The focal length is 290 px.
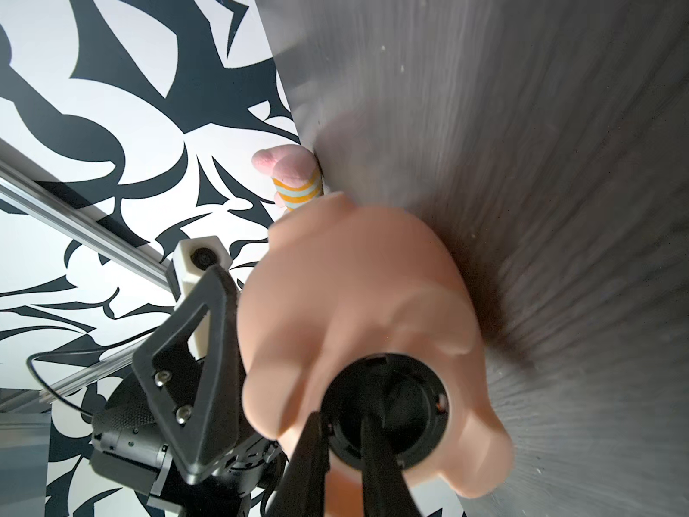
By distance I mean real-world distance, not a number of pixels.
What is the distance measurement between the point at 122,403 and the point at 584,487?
26.5 centimetres

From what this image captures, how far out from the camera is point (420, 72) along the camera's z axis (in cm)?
9.2

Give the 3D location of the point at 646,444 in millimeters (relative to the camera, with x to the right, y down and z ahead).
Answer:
(73, 42, 68)

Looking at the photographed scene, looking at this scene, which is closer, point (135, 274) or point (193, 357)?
point (193, 357)

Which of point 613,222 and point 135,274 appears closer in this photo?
point 613,222

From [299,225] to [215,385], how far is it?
0.069 m

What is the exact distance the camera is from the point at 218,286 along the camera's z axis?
0.119 m

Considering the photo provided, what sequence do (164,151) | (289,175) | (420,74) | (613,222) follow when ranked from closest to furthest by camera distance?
(613,222) → (420,74) → (289,175) → (164,151)

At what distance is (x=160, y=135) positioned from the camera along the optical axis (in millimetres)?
464

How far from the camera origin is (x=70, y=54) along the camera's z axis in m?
0.357

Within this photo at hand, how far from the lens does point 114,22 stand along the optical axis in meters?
0.350

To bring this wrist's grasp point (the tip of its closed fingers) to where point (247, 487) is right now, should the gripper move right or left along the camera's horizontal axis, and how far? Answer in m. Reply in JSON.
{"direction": "left", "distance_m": 0.072}

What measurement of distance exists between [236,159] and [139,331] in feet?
1.859

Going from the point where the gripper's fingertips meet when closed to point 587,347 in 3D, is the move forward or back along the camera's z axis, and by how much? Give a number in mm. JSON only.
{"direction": "back", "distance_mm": 22}

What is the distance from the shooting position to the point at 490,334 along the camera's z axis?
0.124 meters

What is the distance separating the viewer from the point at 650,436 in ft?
0.213

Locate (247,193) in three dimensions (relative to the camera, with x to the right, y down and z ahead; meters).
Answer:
(-0.203, -0.127, 0.616)

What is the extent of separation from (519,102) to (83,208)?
0.651m

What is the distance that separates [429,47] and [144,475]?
0.945 ft

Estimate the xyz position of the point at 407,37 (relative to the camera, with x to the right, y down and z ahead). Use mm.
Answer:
(20, -65, 91)

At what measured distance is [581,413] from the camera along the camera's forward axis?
3.40 inches

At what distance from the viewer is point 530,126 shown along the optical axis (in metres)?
0.062

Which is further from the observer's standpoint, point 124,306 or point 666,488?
point 124,306

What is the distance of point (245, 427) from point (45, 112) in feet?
1.608

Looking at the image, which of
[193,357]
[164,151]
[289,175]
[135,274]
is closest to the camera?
[193,357]

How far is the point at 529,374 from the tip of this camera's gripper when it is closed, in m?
0.068

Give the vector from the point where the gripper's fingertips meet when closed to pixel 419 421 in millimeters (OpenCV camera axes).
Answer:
(22, 0, 2)
